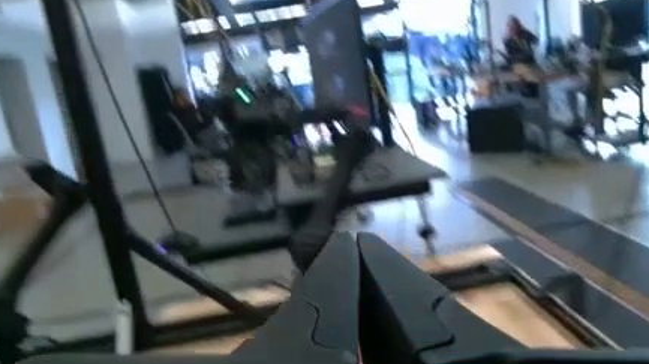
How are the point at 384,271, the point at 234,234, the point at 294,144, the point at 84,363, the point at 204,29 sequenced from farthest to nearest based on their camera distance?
the point at 204,29, the point at 234,234, the point at 294,144, the point at 384,271, the point at 84,363

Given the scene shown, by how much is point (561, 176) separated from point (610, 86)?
51.08 inches

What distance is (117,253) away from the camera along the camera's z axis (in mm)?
863

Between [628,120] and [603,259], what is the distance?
2837mm

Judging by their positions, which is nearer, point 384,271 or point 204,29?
point 384,271

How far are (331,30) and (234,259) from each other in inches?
26.87

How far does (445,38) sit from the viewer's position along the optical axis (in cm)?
551.0

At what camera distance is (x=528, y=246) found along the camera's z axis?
3.142 metres

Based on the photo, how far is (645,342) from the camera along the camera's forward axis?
210.2 cm

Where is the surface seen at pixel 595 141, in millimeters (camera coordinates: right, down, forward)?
(2763, -415, 5025)

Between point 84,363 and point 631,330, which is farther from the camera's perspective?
point 631,330

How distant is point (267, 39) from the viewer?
16.940 ft

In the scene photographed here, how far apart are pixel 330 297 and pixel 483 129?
5.645 meters

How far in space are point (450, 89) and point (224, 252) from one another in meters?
4.857

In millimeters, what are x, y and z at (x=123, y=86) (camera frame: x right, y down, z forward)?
(-2185, -1044, 5201)

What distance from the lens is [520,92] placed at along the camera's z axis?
17.567 feet

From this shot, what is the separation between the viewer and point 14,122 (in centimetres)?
506.2

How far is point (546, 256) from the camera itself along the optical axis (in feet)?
9.743

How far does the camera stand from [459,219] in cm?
378.3

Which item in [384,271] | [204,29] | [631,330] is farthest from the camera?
[204,29]

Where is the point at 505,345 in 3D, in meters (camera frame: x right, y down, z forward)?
(0.023, 0.020, 0.062)

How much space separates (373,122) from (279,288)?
1.595ft

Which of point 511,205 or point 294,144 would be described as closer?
point 294,144
